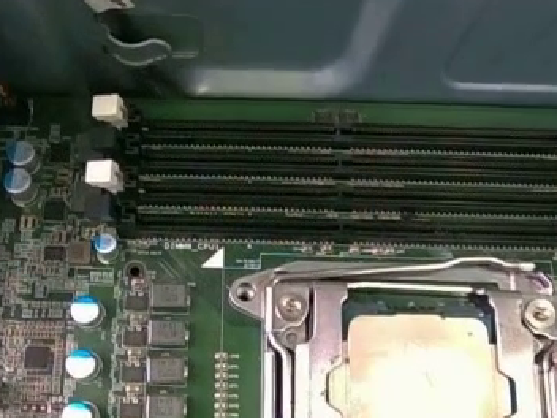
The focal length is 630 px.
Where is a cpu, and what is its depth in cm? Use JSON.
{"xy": [428, 383], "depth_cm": 16.9}
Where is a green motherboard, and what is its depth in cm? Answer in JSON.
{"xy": [32, 292], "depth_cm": 18.4}
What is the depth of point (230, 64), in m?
0.188
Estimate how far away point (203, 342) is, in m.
0.180
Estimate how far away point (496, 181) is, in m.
0.190
